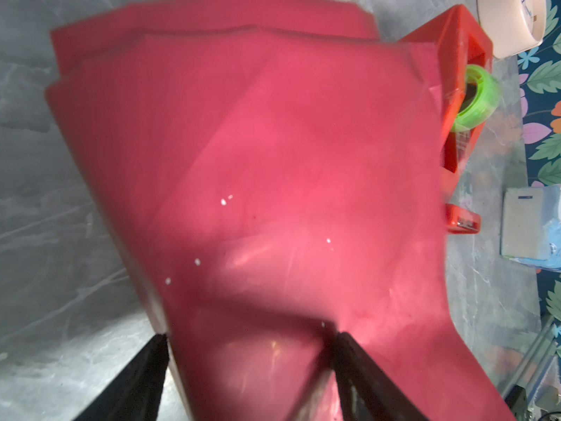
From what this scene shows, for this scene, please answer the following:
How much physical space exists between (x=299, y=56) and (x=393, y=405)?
0.294 feet

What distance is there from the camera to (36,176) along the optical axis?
94 mm

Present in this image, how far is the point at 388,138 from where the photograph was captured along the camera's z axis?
0.291 feet

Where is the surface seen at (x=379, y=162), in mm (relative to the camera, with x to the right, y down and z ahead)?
(34, -16, 88)

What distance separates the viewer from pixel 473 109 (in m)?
0.181

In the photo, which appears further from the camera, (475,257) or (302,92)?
(475,257)

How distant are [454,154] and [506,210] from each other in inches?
12.23

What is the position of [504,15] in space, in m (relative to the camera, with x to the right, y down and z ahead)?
(0.303, -0.249, 0.361)

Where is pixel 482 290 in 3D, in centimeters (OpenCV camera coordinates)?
(27.7, 10.4, 36.0)

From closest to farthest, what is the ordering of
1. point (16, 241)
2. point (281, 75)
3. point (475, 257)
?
point (281, 75) < point (16, 241) < point (475, 257)

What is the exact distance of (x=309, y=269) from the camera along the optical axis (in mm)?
78

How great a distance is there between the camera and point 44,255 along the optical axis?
0.095m

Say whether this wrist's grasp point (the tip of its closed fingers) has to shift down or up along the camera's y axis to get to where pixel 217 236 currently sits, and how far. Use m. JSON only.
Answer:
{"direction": "up", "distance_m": 0.045}

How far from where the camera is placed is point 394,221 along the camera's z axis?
0.099 metres

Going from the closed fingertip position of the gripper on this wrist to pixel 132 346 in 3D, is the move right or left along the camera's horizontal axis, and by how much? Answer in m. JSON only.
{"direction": "left", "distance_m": 0.066}

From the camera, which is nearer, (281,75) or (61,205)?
(281,75)

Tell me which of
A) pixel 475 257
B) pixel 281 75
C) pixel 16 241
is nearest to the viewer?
pixel 281 75

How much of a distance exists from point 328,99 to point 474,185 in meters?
0.368

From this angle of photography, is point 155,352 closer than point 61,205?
Yes

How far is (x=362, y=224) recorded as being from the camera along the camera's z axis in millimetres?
89

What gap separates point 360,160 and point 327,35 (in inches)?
1.53

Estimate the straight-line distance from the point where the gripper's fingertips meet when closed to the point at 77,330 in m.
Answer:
0.086

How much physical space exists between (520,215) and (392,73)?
1.493 feet

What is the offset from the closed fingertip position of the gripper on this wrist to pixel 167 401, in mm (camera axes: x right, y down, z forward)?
(-52, 49, 32)

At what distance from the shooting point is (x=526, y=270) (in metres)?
0.460

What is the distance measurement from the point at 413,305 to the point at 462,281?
0.912 ft

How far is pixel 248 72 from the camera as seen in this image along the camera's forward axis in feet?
0.192
